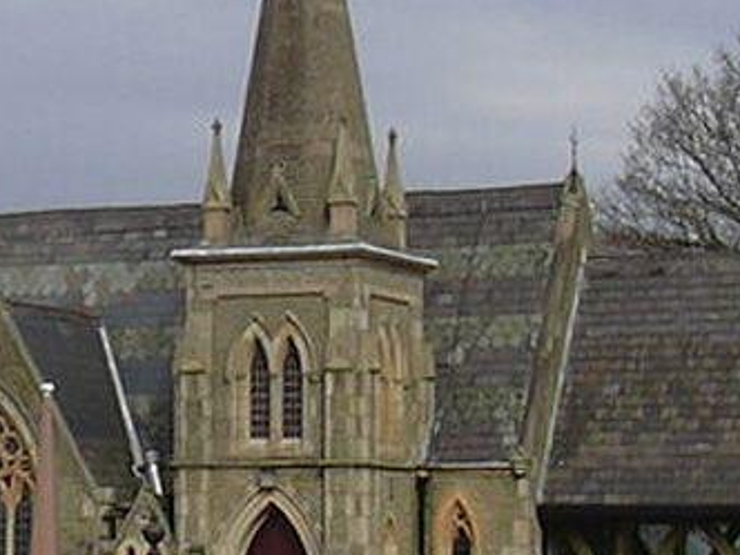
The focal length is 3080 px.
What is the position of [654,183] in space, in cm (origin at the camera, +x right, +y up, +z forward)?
(578, 190, 6362)

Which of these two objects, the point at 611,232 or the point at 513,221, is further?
the point at 611,232

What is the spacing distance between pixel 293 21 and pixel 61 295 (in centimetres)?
805

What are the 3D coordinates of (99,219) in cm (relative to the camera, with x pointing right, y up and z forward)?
(-500, 108, 5696)

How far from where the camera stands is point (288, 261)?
49753 mm

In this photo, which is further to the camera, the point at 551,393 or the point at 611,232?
the point at 611,232

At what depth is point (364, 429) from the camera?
49.1 m

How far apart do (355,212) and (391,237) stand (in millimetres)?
1168

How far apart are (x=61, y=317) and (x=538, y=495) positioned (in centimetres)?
895

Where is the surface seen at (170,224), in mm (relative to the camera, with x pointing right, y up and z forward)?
(-3625, 977, 56087)

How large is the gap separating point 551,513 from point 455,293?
4720mm

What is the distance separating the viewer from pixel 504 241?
5292cm

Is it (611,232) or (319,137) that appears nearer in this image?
(319,137)

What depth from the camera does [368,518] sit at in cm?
4909

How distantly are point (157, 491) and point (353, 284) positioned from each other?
488 centimetres

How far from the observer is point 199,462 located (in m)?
50.0

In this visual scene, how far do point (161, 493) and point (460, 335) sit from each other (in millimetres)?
5707

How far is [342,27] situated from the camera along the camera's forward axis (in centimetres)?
5098

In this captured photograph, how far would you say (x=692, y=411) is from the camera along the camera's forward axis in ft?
165

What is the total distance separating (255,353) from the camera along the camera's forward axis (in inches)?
1970

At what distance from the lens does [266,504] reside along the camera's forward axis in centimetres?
4969
